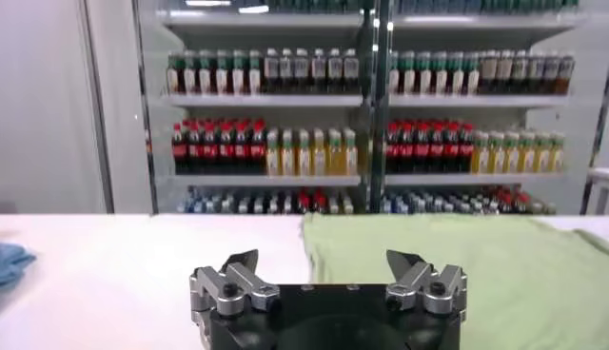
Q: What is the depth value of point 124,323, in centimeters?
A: 33.4
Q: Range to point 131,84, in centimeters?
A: 187.0
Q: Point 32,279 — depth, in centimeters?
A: 39.9
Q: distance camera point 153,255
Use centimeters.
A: 45.2
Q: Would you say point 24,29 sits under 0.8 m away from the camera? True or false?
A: False
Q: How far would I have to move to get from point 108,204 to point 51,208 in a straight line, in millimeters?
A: 407
